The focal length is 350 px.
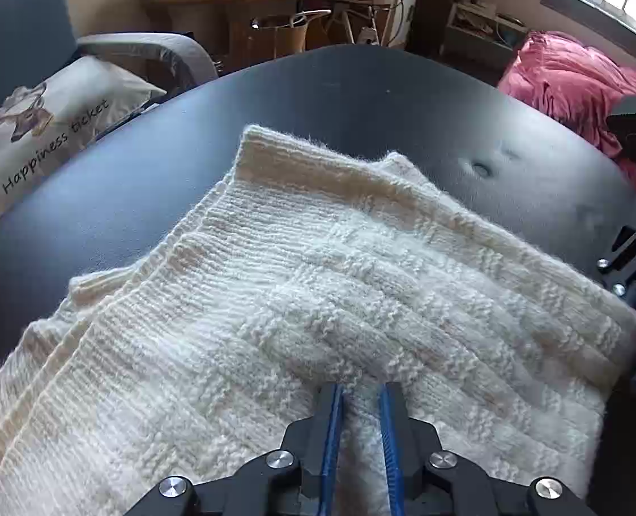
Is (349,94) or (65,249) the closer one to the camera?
(65,249)

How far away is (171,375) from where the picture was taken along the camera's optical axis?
0.458 feet

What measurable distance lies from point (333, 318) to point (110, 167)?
241 mm

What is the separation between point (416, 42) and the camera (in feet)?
7.043

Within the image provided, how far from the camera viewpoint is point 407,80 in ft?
1.287

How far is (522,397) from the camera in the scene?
13.1cm

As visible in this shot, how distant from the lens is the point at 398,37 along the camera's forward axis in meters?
1.873

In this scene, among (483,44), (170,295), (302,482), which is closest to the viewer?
(302,482)

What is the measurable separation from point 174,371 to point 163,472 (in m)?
0.046

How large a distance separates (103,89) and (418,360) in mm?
793

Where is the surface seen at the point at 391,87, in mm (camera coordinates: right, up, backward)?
(80, 204, -371)

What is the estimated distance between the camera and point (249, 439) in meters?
0.119

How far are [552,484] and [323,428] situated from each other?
0.065 m

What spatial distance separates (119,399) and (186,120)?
259 mm

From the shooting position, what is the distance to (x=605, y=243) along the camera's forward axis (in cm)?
23.5

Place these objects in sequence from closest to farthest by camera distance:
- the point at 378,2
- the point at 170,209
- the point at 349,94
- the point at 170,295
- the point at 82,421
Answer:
the point at 82,421
the point at 170,295
the point at 170,209
the point at 349,94
the point at 378,2

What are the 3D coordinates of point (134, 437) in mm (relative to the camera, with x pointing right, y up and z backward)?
(-82, -73, -121)

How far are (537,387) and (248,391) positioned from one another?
132mm

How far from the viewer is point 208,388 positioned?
0.133 m

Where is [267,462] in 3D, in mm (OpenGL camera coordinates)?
(-14, -51, -76)

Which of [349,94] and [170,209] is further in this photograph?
[349,94]

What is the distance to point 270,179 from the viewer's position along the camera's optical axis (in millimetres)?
213

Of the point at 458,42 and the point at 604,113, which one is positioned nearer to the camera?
the point at 604,113
